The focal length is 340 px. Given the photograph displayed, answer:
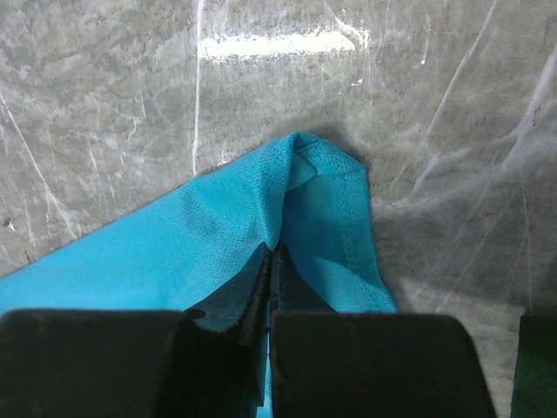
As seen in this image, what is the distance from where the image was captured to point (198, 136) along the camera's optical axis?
155 millimetres

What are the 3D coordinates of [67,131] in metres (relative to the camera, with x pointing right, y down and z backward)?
(-0.126, -0.044, -0.196)

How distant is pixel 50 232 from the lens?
261 millimetres

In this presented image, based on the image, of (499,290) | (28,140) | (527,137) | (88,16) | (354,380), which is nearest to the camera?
(354,380)

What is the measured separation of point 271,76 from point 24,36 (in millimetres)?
146

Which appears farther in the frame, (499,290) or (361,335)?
(499,290)

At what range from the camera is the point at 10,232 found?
294 mm

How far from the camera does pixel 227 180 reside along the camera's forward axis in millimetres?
149

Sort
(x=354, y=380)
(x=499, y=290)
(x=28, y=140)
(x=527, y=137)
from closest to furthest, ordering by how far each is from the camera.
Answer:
1. (x=354, y=380)
2. (x=527, y=137)
3. (x=499, y=290)
4. (x=28, y=140)

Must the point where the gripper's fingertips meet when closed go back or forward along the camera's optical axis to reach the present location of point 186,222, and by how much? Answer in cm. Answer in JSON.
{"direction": "forward", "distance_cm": 2.6}

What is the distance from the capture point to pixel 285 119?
13.2 cm

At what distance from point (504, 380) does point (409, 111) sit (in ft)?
0.387

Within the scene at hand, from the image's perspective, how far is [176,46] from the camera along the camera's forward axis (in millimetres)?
140

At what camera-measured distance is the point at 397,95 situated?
0.364 ft

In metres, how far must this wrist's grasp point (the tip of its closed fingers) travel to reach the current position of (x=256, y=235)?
0.012

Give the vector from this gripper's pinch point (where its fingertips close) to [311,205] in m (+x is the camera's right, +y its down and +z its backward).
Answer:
(0.016, -0.019, 0.009)

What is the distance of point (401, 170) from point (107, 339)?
10.9cm

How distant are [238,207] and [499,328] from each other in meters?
0.116

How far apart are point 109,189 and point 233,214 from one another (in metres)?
0.093

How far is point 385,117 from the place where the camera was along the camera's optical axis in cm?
11.6

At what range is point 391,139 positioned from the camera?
0.118m

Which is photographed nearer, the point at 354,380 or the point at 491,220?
the point at 354,380

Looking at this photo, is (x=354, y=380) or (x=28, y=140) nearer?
(x=354, y=380)

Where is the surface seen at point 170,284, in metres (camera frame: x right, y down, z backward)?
(-0.068, 0.045, -0.201)

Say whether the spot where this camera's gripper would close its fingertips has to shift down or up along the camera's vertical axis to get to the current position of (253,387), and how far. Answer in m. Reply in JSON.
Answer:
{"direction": "down", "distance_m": 0.018}

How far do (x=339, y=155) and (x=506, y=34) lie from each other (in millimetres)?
60

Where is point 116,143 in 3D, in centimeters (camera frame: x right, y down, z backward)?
(-9.1, -3.4, -18.2)
